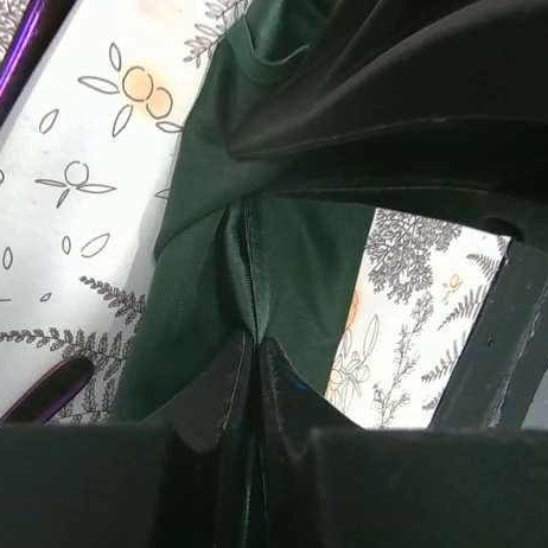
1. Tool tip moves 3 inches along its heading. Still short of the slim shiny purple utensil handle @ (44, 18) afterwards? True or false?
false
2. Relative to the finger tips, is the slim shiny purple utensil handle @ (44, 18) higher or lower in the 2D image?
higher
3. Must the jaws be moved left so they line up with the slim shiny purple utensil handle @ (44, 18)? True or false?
true
